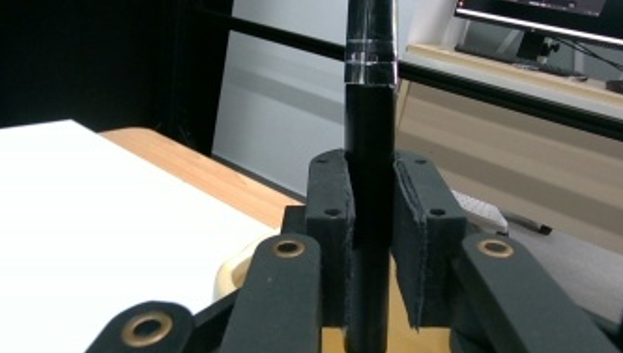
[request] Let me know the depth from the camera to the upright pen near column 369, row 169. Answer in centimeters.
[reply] 10.0 centimeters.
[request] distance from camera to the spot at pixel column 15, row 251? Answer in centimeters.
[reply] 28.7 centimeters.
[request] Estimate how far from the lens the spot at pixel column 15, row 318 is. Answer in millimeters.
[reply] 237 millimeters.
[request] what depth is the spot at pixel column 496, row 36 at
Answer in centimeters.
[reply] 175.2 centimeters.
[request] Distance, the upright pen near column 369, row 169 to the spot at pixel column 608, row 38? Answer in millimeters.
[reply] 1610 millimeters.
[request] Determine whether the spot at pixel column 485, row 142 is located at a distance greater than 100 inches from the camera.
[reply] No.
